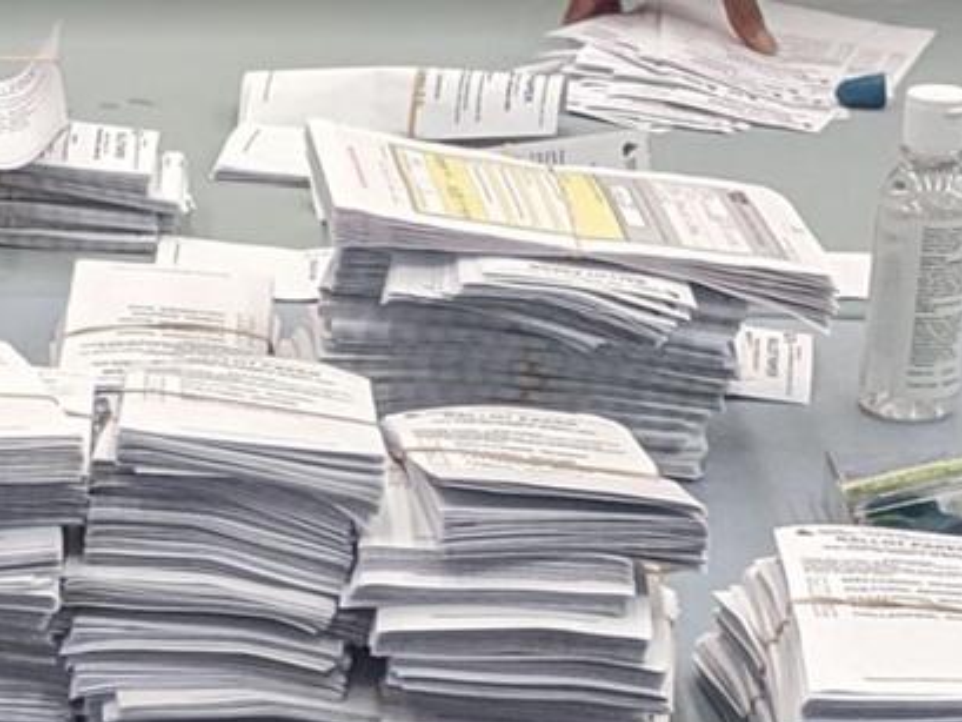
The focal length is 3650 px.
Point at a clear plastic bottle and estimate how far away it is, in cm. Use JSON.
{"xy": [923, 264], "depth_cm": 196.2}
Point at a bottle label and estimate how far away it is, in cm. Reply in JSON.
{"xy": [939, 306], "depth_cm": 197.9}
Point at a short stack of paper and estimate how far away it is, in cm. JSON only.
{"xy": [553, 283], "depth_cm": 185.3}
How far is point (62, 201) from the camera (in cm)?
224.3
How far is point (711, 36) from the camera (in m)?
2.646
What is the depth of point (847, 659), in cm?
162.2
